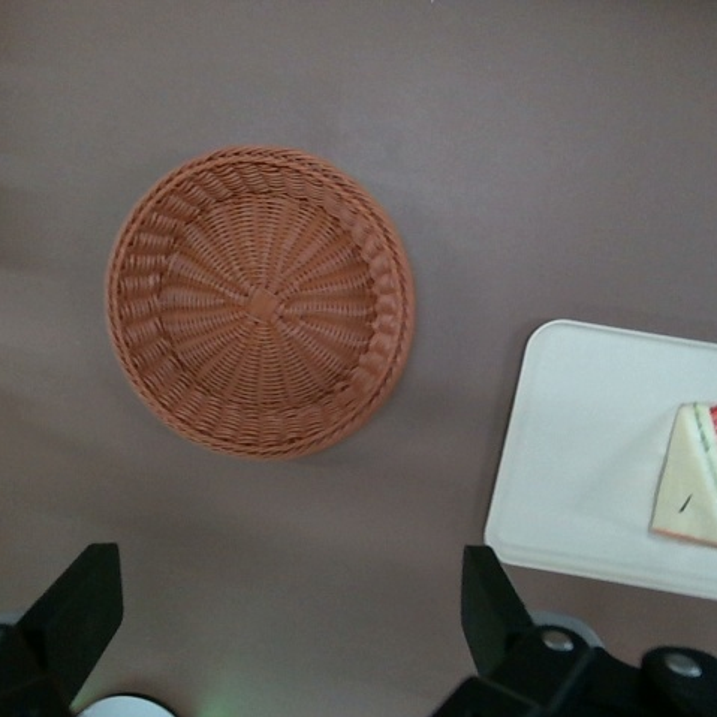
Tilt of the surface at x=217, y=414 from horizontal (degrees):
50
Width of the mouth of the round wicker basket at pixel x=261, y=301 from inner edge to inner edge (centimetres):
26.6
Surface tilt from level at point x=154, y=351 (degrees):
51
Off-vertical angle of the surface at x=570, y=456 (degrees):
89
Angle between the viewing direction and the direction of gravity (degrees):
10
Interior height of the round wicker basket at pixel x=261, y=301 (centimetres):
4.6
